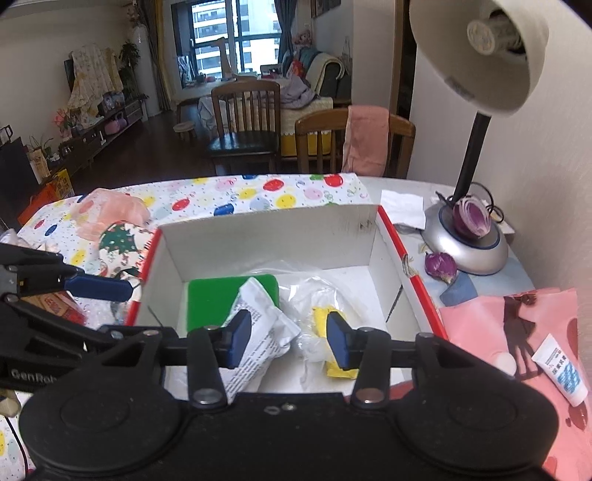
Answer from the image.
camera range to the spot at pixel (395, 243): 28 cm
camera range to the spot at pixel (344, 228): 34 cm
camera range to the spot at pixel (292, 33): 339 cm
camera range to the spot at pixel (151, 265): 28 cm
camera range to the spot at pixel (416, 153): 90 cm
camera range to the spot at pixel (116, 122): 292 cm
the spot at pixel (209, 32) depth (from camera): 337 cm
